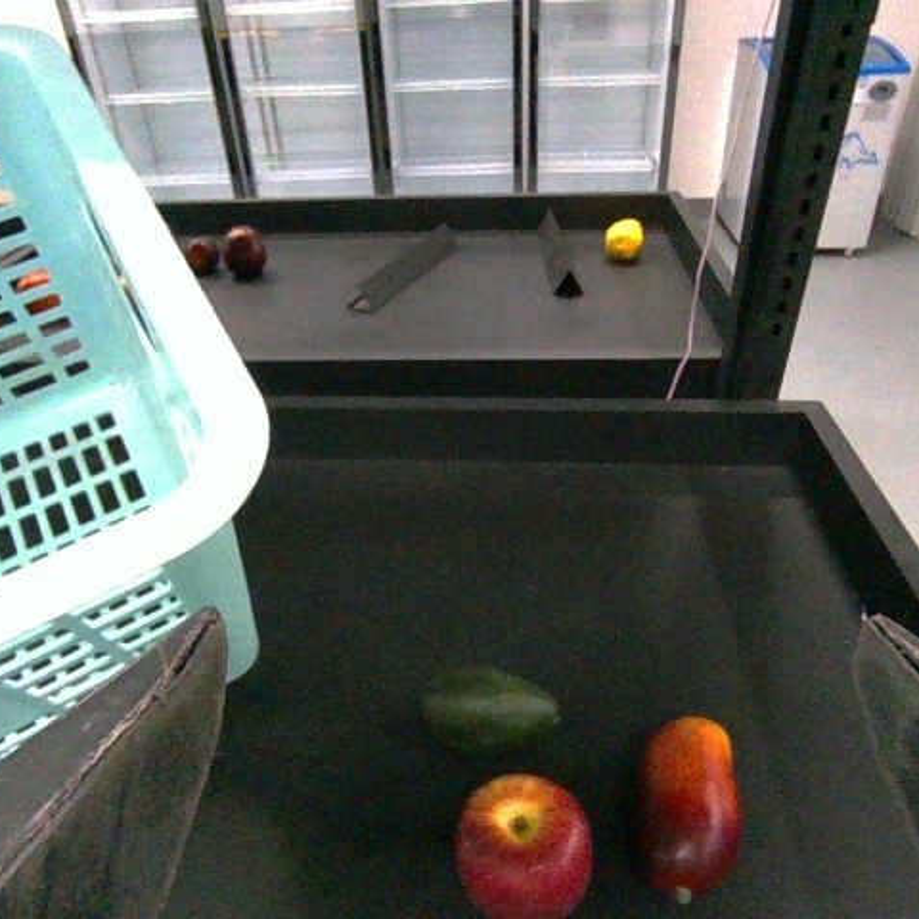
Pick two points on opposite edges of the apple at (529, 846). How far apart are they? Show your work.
Physical span ≈ 7.8 cm
Endpoints: (456, 846), (592, 846)
Span in the image = 592 − 456 = 136 px
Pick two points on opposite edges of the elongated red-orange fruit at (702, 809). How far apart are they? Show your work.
Physical span ≈ 6.2 cm
Endpoints: (640, 809), (741, 809)
Span in the image = 741 − 640 = 101 px
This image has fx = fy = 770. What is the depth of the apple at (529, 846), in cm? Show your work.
Distance from the camera = focal length × physical span / span in the image = 770 × 7.8 / 136 = 44.2 cm
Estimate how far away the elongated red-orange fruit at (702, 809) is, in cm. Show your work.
Distance from the camera = focal length × physical span / span in the image = 770 × 6.2 / 101 = 47.3 cm
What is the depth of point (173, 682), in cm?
8.2
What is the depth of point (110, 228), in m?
0.249
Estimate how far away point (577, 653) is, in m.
0.624
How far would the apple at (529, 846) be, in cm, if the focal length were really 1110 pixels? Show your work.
Distance from the camera = focal length × physical span / span in the image = 1110 × 7.8 / 136 = 63.7 cm
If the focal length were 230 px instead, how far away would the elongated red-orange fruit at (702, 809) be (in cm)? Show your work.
Distance from the camera = focal length × physical span / span in the image = 230 × 6.2 / 101 = 14.1 cm
